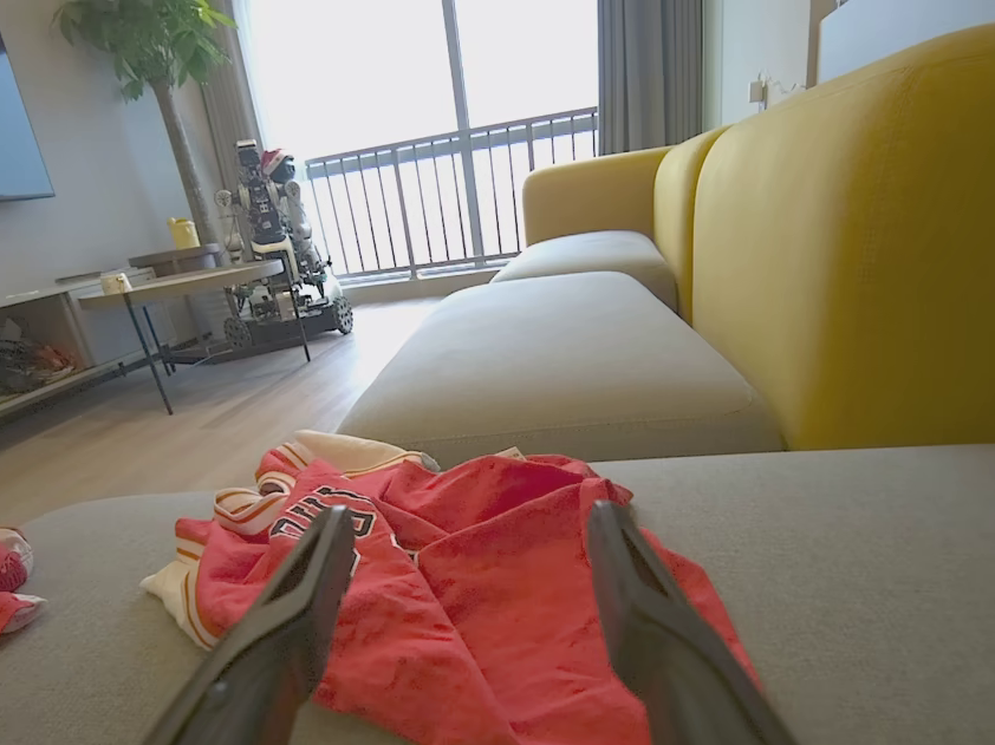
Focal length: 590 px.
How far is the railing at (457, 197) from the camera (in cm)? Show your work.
True size ≈ 74.6 cm
Endpoints: (446, 134), (471, 267)
Size in the image = sqrt((471 - 446)^2 + (267 - 134)^2) = 135 px
Depth = focal length * true size / size in the image = 590 * 74.6 / 135 = 326.0 cm
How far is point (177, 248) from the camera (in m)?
2.717
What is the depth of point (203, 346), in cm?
281.0
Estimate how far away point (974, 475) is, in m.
0.385
